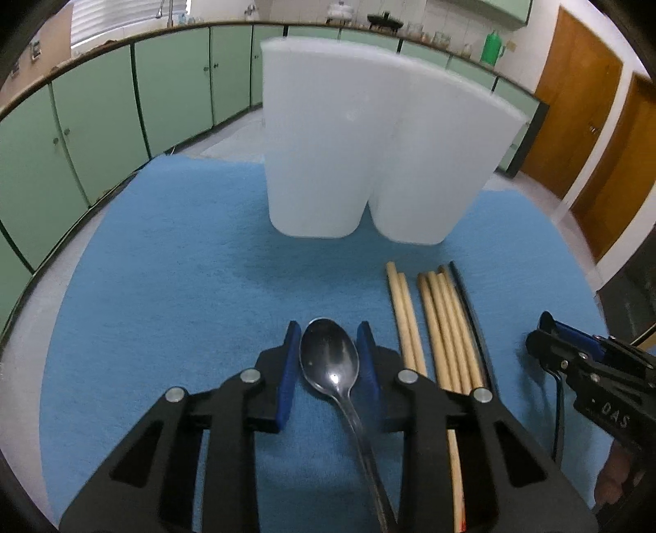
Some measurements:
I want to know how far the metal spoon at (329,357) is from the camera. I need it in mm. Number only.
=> 128
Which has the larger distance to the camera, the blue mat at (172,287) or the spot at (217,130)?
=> spot at (217,130)
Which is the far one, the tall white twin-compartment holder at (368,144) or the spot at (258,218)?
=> spot at (258,218)
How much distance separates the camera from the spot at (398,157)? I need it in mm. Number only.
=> 128
